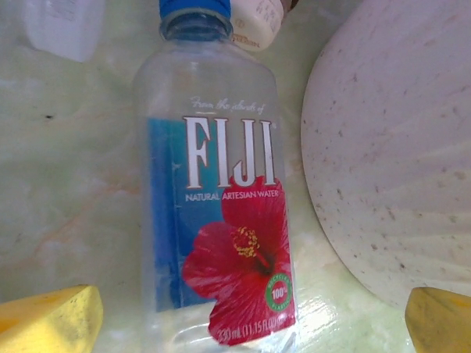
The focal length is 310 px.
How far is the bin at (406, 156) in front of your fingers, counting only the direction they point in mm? 25
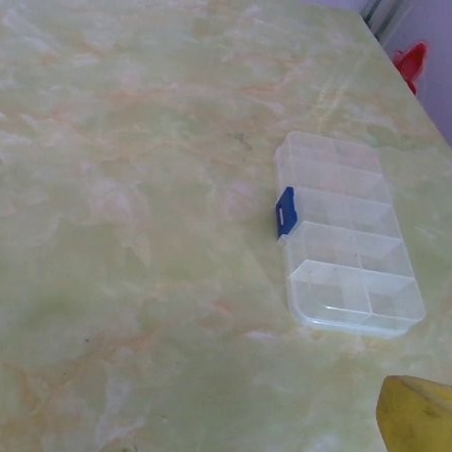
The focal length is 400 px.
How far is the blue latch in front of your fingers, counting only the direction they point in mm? 144
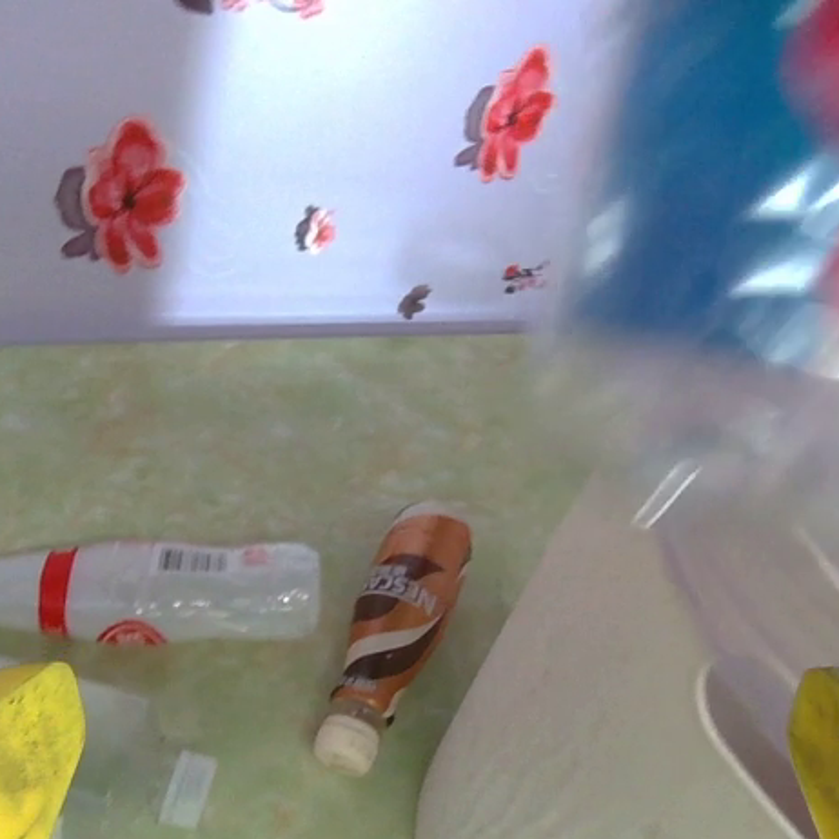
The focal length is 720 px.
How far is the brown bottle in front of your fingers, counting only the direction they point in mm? 232
